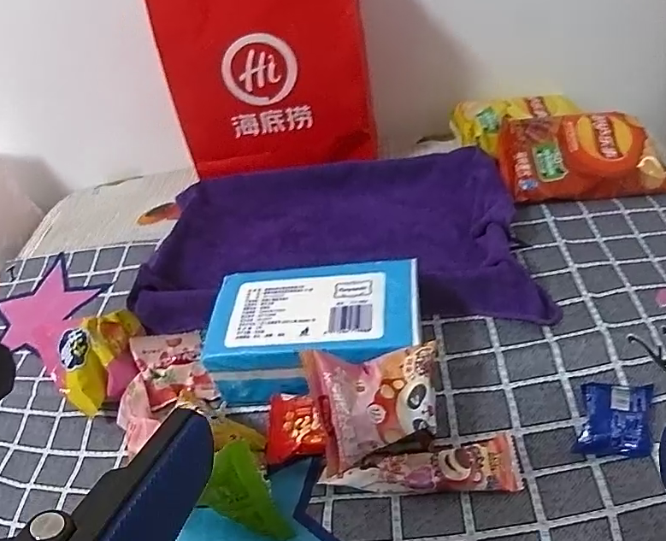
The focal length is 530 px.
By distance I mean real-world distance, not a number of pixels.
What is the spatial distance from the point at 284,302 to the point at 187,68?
0.32 metres

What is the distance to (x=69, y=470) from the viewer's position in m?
0.37

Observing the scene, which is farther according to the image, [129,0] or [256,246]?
[129,0]

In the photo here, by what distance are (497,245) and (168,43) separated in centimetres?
41.3

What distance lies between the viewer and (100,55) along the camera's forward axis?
650mm

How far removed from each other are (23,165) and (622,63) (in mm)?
944

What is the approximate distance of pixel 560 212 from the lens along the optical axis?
1.643ft

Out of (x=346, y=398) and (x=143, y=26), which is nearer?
(x=346, y=398)

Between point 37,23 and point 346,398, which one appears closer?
point 346,398

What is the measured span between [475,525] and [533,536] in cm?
3.5

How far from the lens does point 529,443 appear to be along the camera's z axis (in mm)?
319

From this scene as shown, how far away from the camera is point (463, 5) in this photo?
599 millimetres

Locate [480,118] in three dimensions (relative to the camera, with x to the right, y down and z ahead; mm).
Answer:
(172, -182, 590)

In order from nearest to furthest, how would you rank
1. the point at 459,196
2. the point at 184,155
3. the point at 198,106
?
the point at 459,196 < the point at 198,106 < the point at 184,155

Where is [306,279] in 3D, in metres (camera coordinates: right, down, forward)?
(-0.020, 0.007, 0.403)

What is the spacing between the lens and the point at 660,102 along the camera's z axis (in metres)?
0.65

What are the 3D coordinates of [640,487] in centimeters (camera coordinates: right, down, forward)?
(18.4, 13.8, 26.5)

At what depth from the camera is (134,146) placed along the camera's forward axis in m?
0.74

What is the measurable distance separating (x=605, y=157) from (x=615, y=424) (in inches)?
12.61

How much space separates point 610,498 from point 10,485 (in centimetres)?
45.4

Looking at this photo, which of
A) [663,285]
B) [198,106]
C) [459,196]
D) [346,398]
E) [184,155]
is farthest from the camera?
[184,155]

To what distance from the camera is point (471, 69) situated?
2.141 feet

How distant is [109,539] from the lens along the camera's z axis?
72mm
